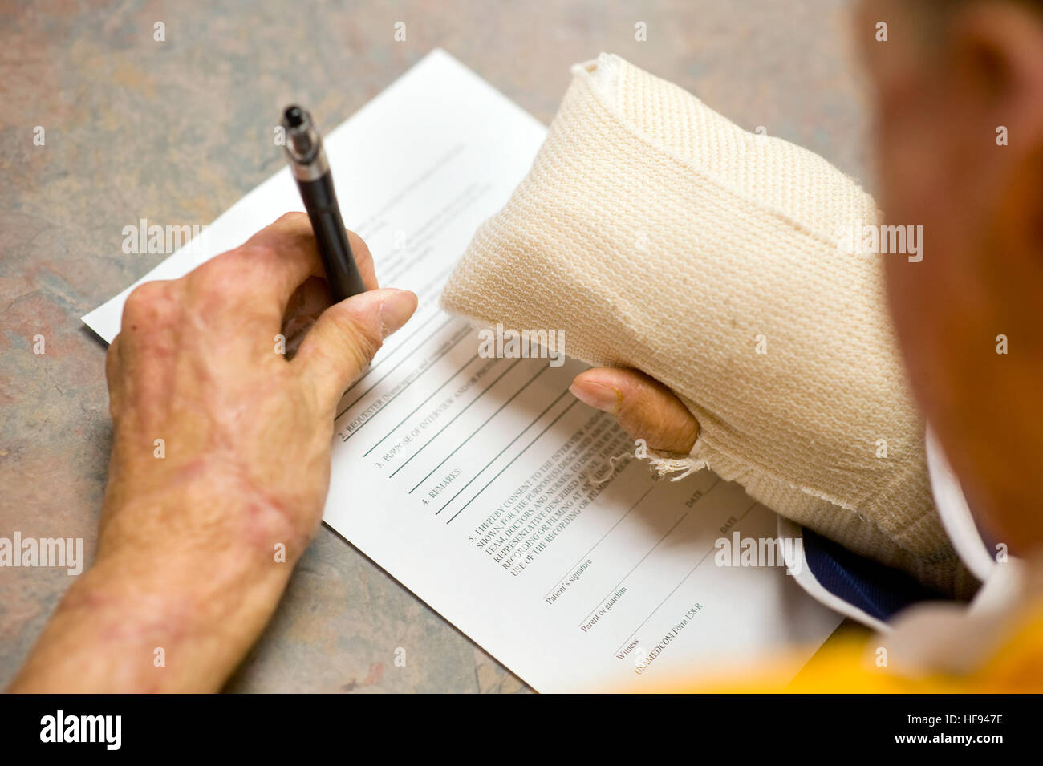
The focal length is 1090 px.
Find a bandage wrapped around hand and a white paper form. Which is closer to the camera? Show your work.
Bandage wrapped around hand: pixel (722, 305), depth ≈ 36.3 cm
White paper form: pixel (511, 435), depth ≈ 41.8 cm
Comparison: 36.3 < 41.8
Closer: bandage wrapped around hand
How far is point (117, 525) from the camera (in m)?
0.351
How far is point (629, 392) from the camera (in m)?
0.384
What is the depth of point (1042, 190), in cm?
24.4
